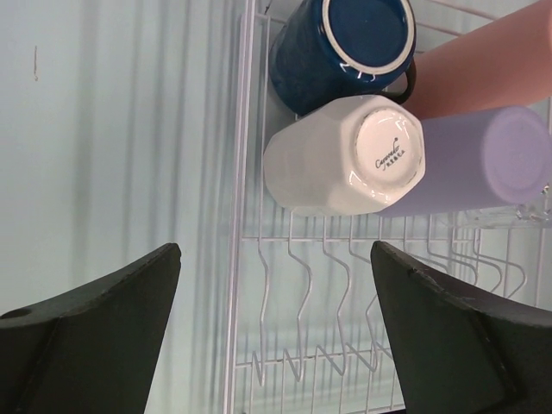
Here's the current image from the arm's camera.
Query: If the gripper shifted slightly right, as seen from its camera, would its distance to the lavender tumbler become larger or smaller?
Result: smaller
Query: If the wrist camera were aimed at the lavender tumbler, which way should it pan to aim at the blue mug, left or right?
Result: left
